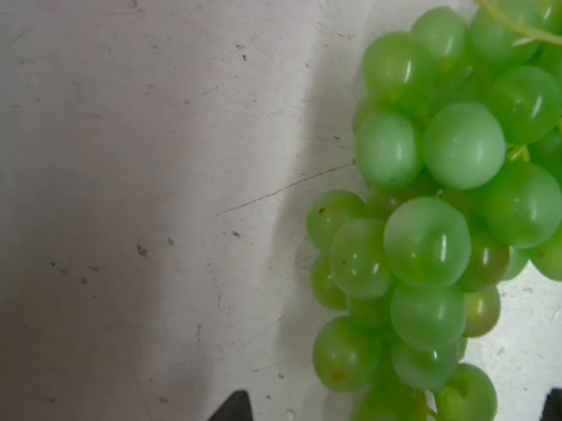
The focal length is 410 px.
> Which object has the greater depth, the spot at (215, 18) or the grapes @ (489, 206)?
the spot at (215, 18)
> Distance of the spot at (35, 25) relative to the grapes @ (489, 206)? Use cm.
about 14.9 cm
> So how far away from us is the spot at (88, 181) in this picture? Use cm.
about 15.2 cm
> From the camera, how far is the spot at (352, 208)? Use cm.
about 11.0 cm
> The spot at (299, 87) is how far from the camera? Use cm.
about 13.7 cm
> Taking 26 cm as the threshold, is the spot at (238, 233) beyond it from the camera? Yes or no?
no
